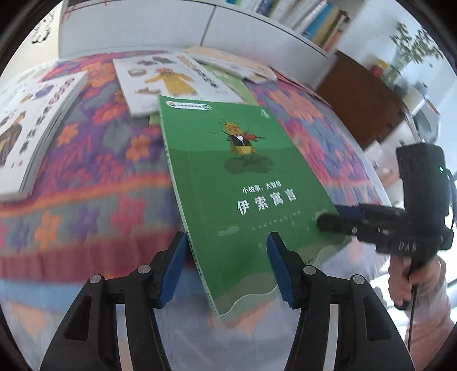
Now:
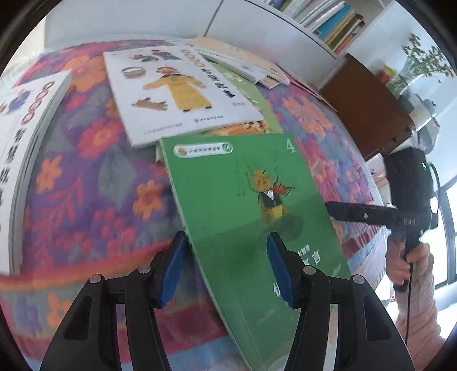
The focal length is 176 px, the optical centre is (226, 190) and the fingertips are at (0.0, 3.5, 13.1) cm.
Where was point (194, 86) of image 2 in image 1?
[184, 80]
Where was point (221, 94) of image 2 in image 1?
[207, 85]
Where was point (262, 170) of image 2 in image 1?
[234, 123]
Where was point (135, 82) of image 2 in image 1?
[137, 79]
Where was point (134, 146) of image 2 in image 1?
[133, 115]
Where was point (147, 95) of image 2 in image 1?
[146, 86]
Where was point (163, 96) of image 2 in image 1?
[159, 87]
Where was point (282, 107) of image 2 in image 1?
[267, 97]
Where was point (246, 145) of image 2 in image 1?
[223, 109]
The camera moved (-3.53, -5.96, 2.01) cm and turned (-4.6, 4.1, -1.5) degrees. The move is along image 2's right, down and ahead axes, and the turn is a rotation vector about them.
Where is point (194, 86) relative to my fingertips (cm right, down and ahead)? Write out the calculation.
Same point in image 1: (184, 80)
Lens distortion: too large to triangulate
Estimated depth ≈ 18.8 cm
Right of the camera ≈ -4.0 cm
Down from the camera ≈ -12.8 cm
From the fingertips = (right, down, depth) - fingertips = (-4.0, -12.8, 18.8) - (0.0, 3.5, 13.1) = (-4.0, -16.3, 5.7) cm
Between the fingers? no
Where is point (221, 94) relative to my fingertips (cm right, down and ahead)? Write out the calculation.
Same point in image 1: (207, 85)
Lens distortion: too large to triangulate
Estimated depth ≈ 20.4 cm
Right of the camera ≈ -0.6 cm
Down from the camera ≈ -12.5 cm
From the fingertips = (right, down, depth) - fingertips = (-0.6, -12.5, 20.4) - (0.0, 3.5, 13.1) = (-0.6, -16.0, 7.3) cm
Between the fingers? no
